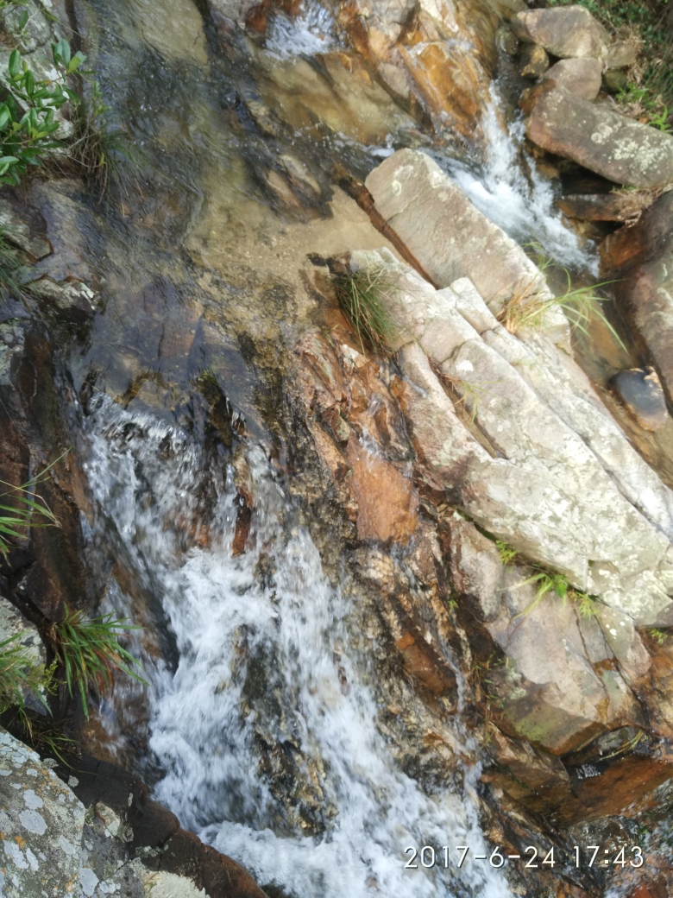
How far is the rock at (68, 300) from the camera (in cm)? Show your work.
Endpoints: (42, 276), (93, 315)
Real span: about 34.1 cm
Span in the image = sqrt((93 - 42)^2 + (315 - 276)^2) = 64 px
Focal length: about 580 px
Distance = focal length * real span / span in the image = 580 * 34.1 / 64 = 309.0 cm
